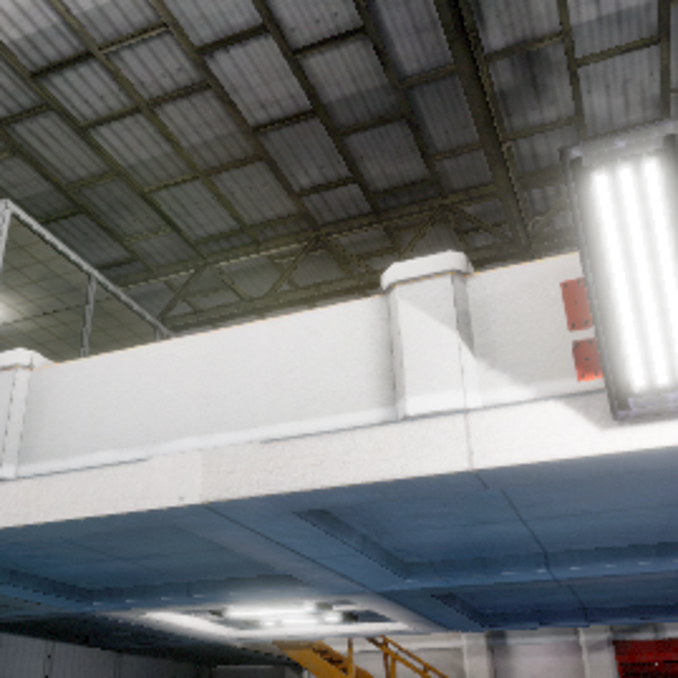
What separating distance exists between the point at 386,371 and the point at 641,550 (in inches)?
148

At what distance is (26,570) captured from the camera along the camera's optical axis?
855 cm

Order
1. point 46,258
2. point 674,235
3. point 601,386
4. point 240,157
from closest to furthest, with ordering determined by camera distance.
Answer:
1. point 674,235
2. point 601,386
3. point 46,258
4. point 240,157

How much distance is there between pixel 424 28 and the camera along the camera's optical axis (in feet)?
28.9

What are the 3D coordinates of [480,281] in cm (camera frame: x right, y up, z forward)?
(94, 39, 566)

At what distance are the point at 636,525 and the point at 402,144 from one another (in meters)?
5.56

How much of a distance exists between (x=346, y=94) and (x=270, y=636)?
330 inches

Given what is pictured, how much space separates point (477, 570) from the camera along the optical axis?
8.24 metres

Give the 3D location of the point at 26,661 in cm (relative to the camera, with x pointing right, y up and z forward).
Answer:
(-499, -513, 1235)

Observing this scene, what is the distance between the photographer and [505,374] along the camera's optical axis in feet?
17.4

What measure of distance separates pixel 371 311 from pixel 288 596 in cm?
466

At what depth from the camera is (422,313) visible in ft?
18.4

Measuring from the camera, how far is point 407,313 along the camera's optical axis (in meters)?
5.65

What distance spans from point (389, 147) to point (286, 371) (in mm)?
5447

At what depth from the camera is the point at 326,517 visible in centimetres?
649

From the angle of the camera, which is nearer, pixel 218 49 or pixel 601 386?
pixel 601 386

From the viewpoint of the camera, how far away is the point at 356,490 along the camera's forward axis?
5.40 m

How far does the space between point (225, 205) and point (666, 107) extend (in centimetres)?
572

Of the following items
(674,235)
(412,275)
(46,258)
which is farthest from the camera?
(46,258)

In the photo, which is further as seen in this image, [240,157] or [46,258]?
[240,157]

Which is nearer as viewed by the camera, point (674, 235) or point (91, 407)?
point (674, 235)

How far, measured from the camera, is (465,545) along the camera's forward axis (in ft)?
25.5

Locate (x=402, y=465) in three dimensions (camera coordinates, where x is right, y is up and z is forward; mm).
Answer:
(382, -816, 5240)
